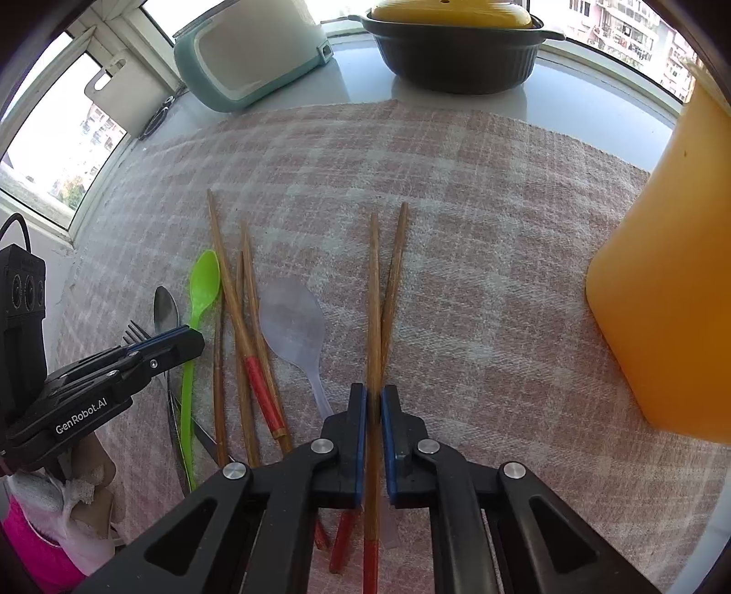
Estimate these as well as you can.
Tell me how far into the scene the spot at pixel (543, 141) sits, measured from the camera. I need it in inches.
5.8

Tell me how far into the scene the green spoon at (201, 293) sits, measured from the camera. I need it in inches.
6.6

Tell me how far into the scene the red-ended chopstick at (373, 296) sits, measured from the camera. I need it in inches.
5.7

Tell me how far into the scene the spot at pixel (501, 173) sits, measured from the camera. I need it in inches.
5.8

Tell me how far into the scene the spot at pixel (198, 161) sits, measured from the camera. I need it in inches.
9.3

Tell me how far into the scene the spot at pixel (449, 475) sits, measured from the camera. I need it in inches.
2.6

